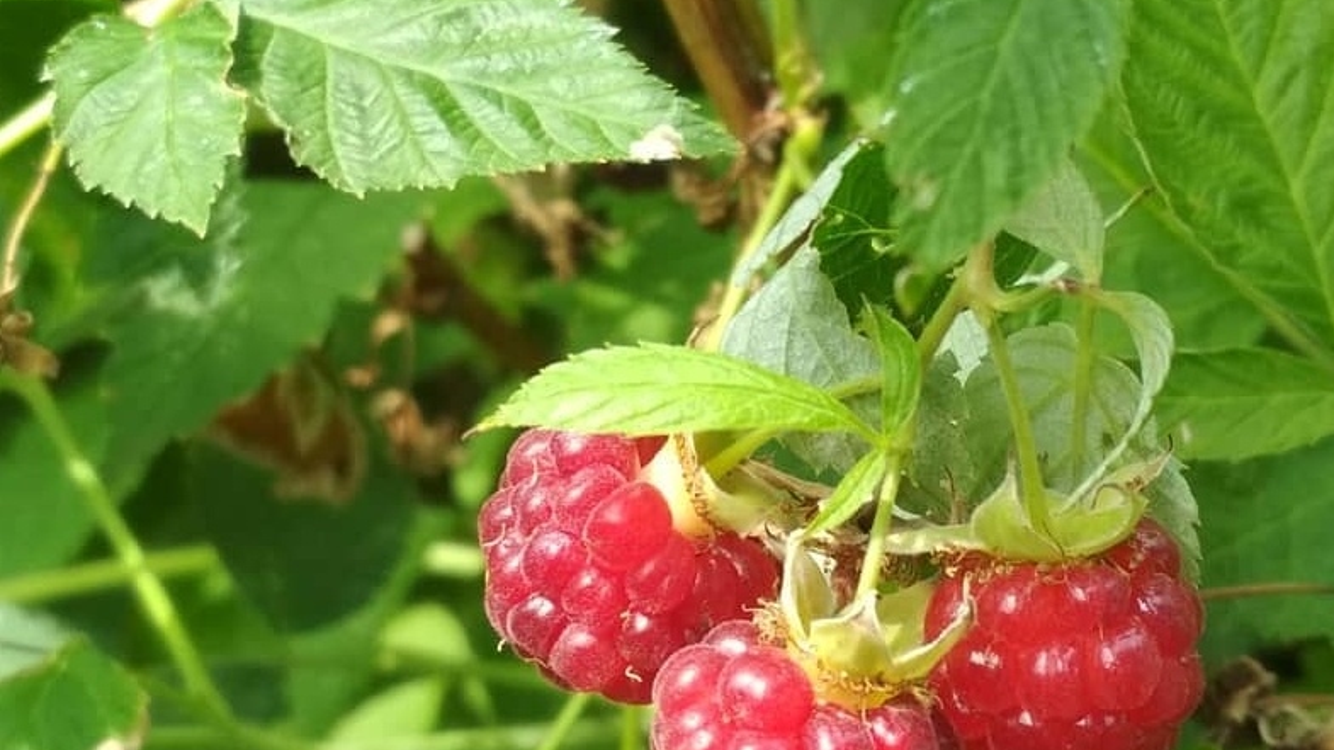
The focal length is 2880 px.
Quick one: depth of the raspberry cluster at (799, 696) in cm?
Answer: Somewhere near 17 cm.
